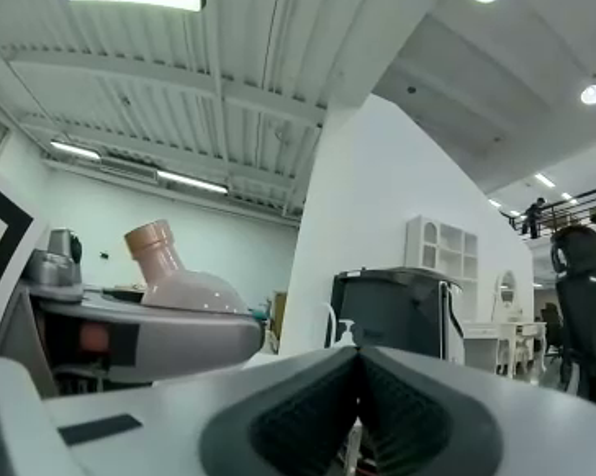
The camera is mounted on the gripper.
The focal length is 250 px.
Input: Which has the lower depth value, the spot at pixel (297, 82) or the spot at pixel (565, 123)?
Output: The spot at pixel (297, 82) is closer to the camera.
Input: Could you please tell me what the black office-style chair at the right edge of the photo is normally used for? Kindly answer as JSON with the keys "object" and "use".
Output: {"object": "black chair", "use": "sitting on"}
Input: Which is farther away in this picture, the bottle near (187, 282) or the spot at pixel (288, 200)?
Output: The spot at pixel (288, 200), it's more distant.
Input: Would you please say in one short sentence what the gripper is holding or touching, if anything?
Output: The gripper does not appear to be holding anything that can be clearly seen.
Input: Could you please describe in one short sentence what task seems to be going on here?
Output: The exact task isn't clear from this photo, though the gripper may be working near the pink, bottle-like object and the white pump-topped item.
